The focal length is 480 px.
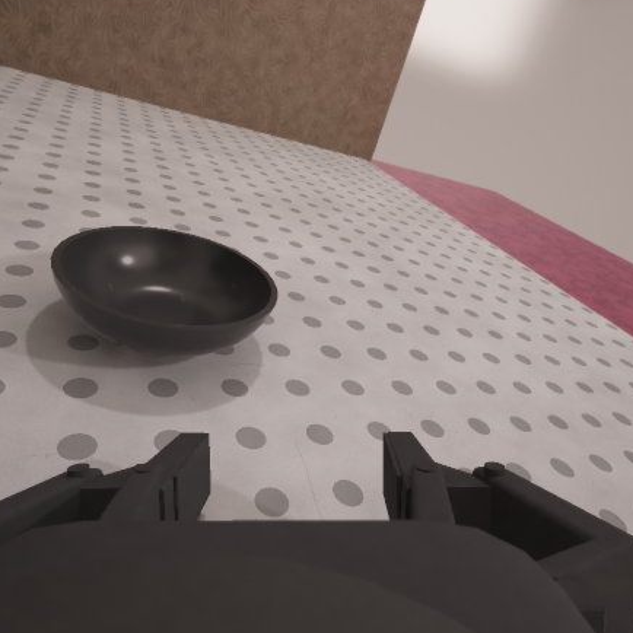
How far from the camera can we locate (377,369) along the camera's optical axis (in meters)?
0.24

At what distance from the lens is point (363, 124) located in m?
0.81

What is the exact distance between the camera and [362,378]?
9.01 inches

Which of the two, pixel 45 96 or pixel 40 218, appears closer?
pixel 40 218

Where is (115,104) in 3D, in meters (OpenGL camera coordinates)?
(-0.254, 0.270, -0.612)

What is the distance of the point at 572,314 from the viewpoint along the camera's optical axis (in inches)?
16.45

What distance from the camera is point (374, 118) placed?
809mm

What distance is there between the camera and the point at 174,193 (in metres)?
0.38

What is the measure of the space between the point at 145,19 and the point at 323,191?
0.35 meters

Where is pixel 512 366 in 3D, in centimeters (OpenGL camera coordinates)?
(12.0, -3.1, -28.9)

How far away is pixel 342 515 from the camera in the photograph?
0.508 feet

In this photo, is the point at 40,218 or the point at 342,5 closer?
the point at 40,218

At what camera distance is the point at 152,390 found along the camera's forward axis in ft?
0.59

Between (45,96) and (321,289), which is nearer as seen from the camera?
(321,289)

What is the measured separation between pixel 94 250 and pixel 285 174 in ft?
1.22

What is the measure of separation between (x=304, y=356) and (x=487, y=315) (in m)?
0.18

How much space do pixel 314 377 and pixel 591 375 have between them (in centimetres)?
20.7
